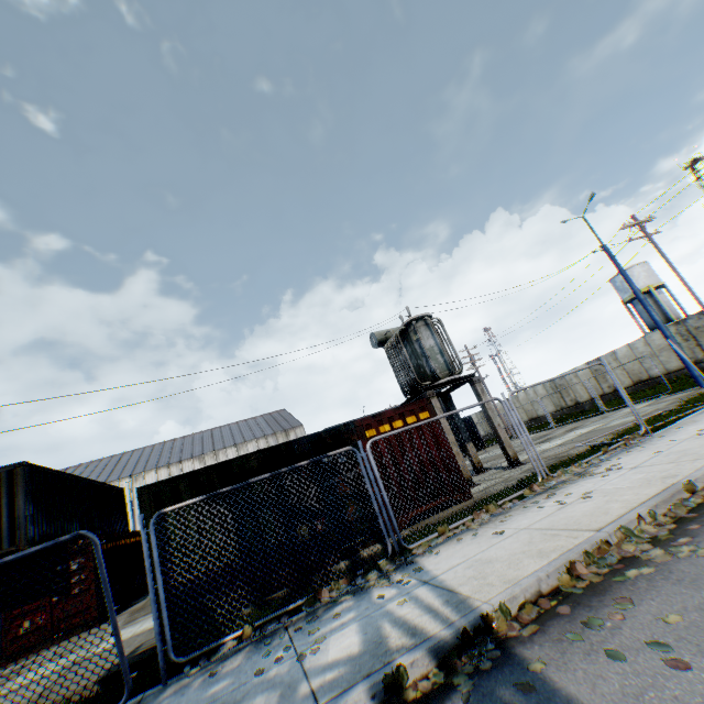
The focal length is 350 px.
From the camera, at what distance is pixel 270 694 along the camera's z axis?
3477 mm

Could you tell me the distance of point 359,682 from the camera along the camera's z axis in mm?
3115

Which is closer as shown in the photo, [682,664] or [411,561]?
[682,664]

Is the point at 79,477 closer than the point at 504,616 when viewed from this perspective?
No

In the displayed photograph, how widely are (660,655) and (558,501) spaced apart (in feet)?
12.8

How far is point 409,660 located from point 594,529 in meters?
2.93

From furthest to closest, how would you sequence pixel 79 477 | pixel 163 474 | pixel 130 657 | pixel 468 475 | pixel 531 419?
pixel 163 474, pixel 531 419, pixel 79 477, pixel 468 475, pixel 130 657

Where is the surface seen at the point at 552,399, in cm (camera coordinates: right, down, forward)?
(1880, 448, 3297)

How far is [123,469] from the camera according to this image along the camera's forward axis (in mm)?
47969

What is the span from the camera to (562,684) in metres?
2.53

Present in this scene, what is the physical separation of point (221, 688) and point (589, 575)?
4310 millimetres

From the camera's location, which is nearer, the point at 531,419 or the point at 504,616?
the point at 504,616

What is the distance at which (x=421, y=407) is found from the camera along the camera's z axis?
10508 millimetres

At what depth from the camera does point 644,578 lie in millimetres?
3445

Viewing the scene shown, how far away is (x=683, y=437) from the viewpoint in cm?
761

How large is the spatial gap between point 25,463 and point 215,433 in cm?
4720

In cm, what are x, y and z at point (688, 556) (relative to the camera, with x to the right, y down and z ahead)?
(337, 205, 353)

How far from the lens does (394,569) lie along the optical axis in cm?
574

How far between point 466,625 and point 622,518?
8.63 feet

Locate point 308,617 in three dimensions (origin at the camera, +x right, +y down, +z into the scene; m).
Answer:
(-0.65, 3.95, 5.23)

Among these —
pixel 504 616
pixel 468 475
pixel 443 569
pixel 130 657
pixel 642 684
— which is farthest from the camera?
pixel 468 475

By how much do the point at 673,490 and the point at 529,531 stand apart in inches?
78.2

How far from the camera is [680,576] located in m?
3.25
